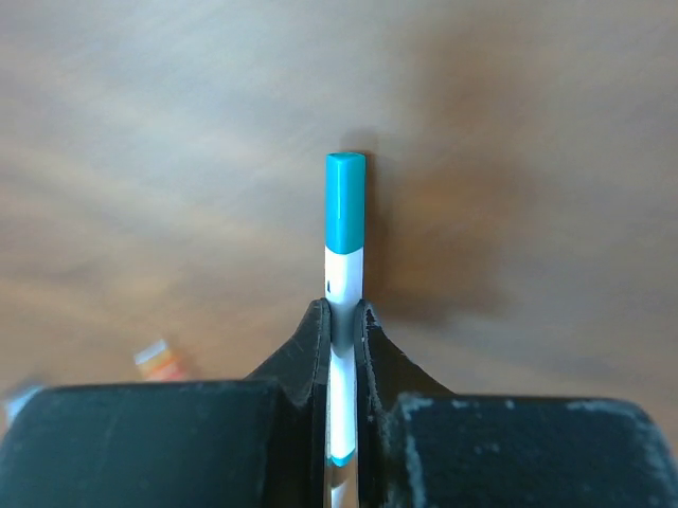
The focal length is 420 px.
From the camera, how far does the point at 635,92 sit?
0.370 feet

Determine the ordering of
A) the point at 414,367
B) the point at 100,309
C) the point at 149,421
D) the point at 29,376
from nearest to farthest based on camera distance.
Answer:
1. the point at 149,421
2. the point at 414,367
3. the point at 100,309
4. the point at 29,376

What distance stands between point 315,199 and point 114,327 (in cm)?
12.8

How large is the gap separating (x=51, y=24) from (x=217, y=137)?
7.1cm

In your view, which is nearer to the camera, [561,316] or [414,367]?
[414,367]

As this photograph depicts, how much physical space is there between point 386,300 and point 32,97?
15.9cm

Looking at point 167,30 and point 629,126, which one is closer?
point 629,126

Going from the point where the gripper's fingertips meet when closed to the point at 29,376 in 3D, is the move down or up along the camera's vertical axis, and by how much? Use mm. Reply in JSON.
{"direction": "down", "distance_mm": 49}

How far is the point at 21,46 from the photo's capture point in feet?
0.50

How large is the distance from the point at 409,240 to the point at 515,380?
0.07m

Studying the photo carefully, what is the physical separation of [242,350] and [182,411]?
0.531ft

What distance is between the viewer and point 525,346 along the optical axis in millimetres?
152

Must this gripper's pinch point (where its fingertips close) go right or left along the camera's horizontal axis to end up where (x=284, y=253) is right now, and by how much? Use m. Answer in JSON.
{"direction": "left", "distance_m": 0.023}

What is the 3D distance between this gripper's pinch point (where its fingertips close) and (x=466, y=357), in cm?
5.2

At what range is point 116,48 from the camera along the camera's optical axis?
5.68 inches

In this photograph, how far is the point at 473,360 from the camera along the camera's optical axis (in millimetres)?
160

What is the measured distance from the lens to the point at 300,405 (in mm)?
45

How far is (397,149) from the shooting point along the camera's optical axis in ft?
0.44

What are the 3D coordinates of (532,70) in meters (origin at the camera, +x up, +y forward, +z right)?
(0.054, 0.117, 0.052)

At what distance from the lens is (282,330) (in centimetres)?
17.7

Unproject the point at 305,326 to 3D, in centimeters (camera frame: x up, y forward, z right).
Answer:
(-1.8, 11.6, -1.2)

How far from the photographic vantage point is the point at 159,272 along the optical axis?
0.18 meters

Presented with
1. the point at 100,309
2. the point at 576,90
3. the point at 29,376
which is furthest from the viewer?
the point at 29,376

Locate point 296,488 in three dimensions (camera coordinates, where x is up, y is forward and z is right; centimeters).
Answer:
(-3.1, 5.6, -0.7)

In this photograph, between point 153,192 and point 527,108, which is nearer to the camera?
point 527,108

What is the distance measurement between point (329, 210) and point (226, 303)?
0.08 metres

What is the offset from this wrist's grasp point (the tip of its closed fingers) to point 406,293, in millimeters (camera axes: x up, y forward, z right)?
(6, 6, 23)
